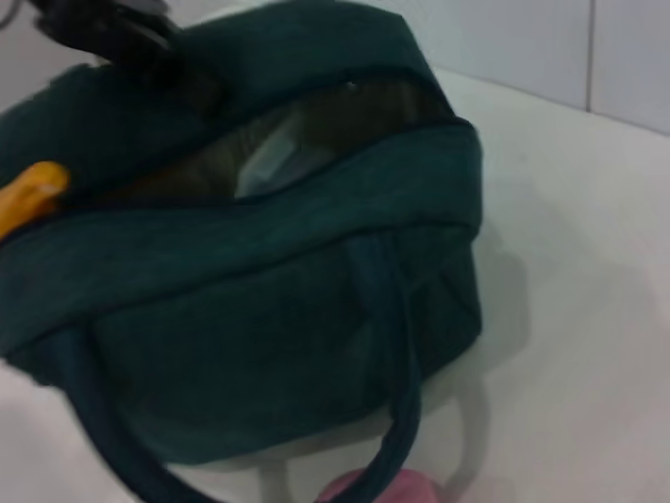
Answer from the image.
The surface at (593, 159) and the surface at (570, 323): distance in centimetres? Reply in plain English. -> I get 14.7 centimetres.
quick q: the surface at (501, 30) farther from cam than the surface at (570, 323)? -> yes
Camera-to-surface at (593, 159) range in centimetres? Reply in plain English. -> 45.0 centimetres from the camera.
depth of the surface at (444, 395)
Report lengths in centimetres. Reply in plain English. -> Its depth is about 34.4 centimetres.
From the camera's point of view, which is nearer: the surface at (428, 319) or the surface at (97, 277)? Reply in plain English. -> The surface at (97, 277) is in front.
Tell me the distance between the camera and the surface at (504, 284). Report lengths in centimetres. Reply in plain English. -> About 38.8 centimetres.
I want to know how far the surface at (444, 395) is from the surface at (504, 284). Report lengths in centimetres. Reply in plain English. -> Somewhere around 8.5 centimetres.
